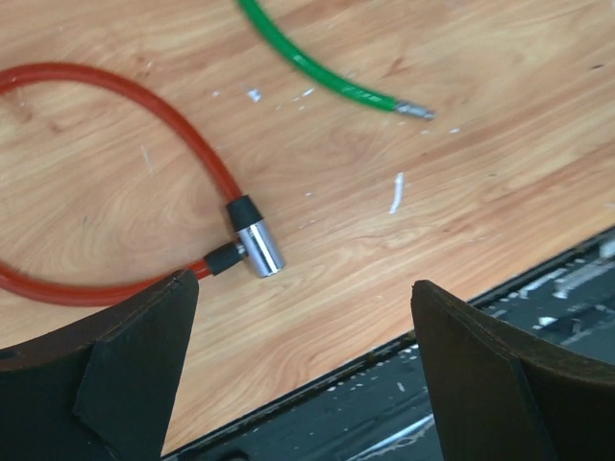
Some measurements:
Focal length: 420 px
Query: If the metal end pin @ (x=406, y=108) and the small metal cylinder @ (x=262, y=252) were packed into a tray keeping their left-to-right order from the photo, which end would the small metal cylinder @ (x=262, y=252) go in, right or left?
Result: left
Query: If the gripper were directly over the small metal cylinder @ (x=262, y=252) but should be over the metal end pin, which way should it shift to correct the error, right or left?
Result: right
